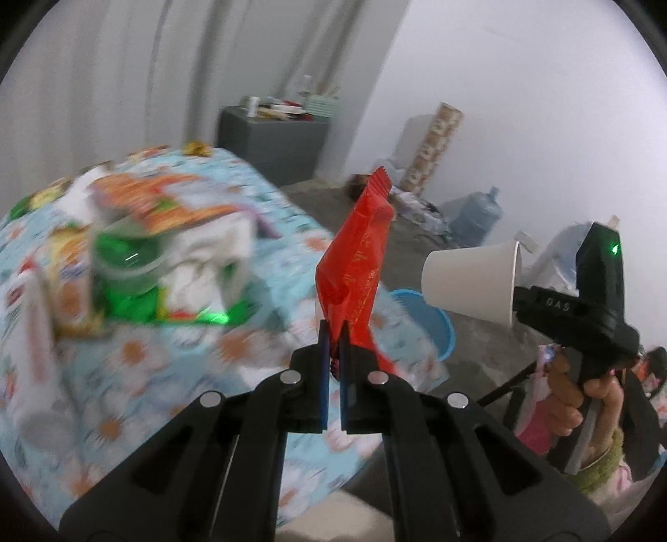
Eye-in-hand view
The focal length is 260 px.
Which has the lower depth value, the surface at (229, 282) or the surface at (159, 205)?
Answer:
the surface at (159, 205)
Compute the depth of the surface at (322, 224) in camera coordinates.
Answer:
49.5 in
Which is the more distant of the surface at (154, 125) and the surface at (460, 399)?
Answer:
the surface at (154, 125)
Tell me how far into the scene the surface at (450, 129) sits, measured from the camera.
Answer:
53.1 in
How far off is the surface at (493, 103) from whoever took this picture?
Answer:
46.9 in
